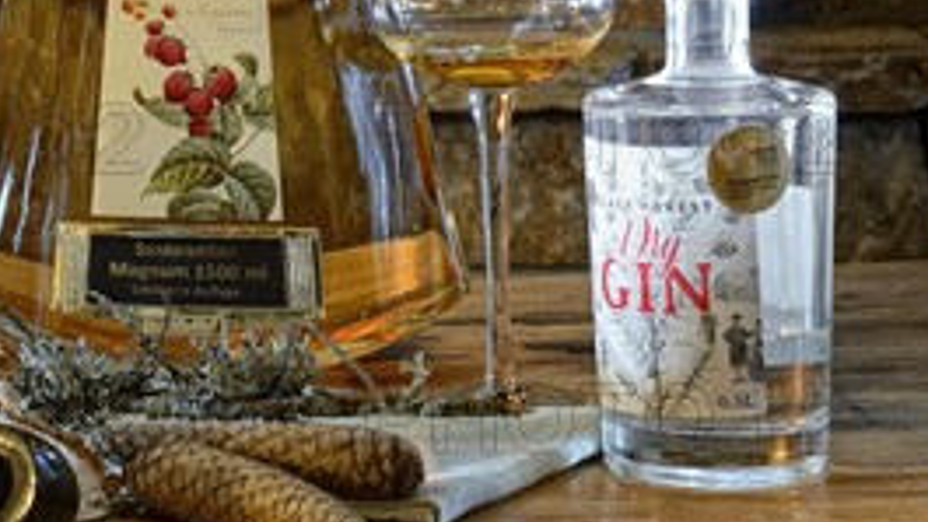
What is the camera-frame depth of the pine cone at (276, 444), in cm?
117.9
